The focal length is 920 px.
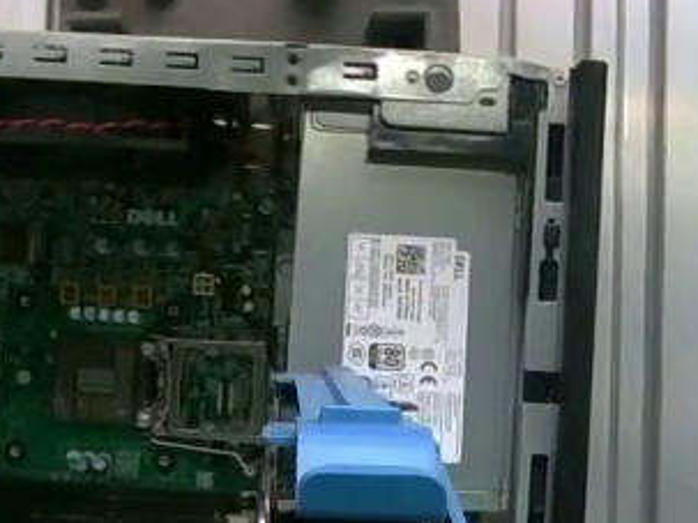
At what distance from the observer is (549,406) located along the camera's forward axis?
31.1 centimetres

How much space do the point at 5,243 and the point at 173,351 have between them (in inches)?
3.99

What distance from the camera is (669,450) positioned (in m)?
0.487

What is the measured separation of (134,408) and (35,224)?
0.105 metres

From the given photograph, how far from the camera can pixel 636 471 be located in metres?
0.485

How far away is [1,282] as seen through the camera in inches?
17.64

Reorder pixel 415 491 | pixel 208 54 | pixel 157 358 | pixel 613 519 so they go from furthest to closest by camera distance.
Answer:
1. pixel 613 519
2. pixel 157 358
3. pixel 208 54
4. pixel 415 491

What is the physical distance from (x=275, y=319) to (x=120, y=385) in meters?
0.084

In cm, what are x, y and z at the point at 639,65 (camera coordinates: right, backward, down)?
(15.3, -49.8, -10.4)

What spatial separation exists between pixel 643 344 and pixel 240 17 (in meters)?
0.271

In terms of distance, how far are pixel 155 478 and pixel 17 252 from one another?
13.3cm

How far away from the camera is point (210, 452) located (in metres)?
0.448

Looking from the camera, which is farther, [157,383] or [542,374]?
[157,383]

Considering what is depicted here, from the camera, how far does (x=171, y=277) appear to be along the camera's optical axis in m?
0.453

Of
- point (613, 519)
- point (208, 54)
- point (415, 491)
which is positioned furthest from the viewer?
point (613, 519)

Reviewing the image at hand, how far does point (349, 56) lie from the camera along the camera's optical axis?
0.310 metres

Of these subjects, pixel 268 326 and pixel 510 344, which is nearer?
pixel 510 344

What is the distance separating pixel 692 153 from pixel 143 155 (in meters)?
0.301

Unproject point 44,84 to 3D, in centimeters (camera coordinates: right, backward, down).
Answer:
(-10.3, -30.5, -6.0)

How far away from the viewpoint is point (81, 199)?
45.3 cm

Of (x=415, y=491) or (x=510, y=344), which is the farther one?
(x=510, y=344)

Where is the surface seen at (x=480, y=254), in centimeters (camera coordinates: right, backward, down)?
(4.5, -32.2, -0.2)

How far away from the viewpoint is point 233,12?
476 millimetres
